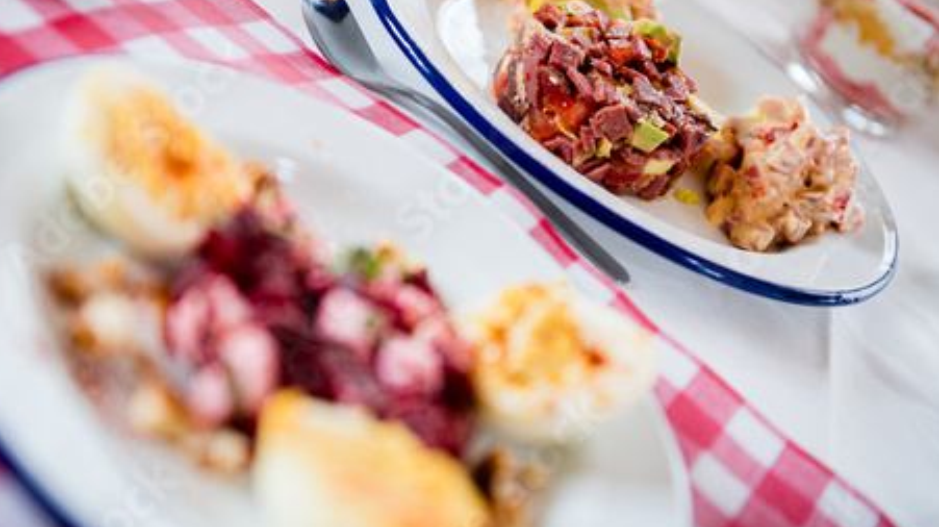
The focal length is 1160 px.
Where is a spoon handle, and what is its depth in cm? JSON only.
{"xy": [515, 180], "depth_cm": 41.4}
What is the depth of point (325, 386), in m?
0.284
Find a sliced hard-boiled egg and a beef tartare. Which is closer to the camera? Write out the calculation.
Sliced hard-boiled egg: at (144, 165), depth ≈ 29.9 cm
Beef tartare: at (604, 96), depth ≈ 42.6 cm
Depths: 29.9 < 42.6
Closer: sliced hard-boiled egg
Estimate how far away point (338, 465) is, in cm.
26.7
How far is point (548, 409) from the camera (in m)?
0.300
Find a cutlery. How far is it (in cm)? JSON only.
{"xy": [373, 78], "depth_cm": 41.7}
